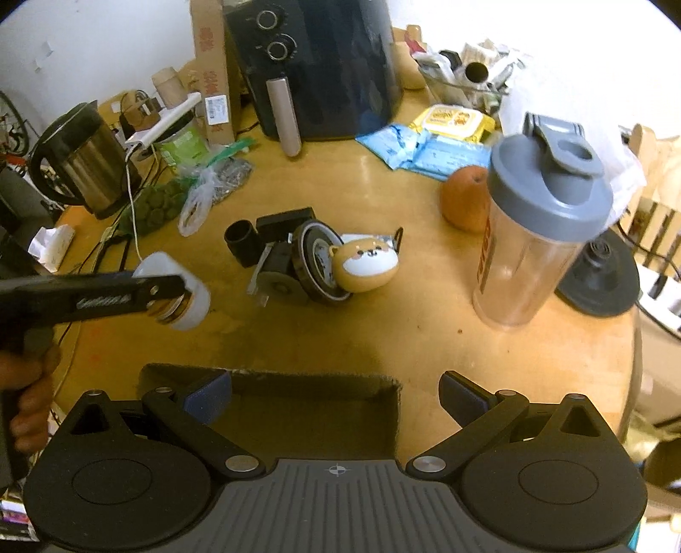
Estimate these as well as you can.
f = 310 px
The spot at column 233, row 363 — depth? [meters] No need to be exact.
0.33 m.

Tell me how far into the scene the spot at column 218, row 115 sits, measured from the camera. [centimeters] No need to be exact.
51 cm.

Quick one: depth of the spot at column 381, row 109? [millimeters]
469 mm.

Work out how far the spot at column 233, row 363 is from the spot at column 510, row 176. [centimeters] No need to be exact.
31 cm.

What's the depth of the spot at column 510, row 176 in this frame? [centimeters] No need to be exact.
16 cm.

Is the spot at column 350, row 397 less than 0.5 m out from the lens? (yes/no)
Yes.

